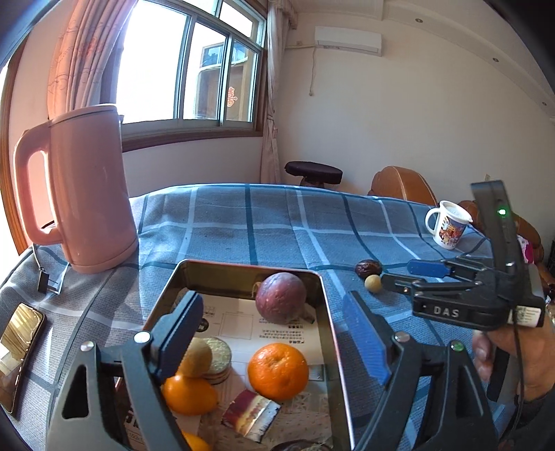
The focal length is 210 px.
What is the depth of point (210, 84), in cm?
135.1
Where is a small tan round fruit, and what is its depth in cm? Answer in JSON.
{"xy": [197, 357], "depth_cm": 11.5}
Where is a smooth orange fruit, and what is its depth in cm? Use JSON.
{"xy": [188, 396], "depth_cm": 10.4}
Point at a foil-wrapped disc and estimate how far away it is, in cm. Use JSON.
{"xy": [218, 354], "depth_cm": 14.0}
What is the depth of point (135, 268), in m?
0.250
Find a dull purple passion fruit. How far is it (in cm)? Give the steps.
Location: (281, 298)
Edge pixels: (282, 272), (285, 324)
Apparent span = √((285 − 282)² + (324 − 272)²) = 52 px
True span ≈ 4.9 cm
Distance from the camera = focal length × true span ÷ apparent span = 210 × 4.9 ÷ 52 = 19.8 cm
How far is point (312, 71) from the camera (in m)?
1.914
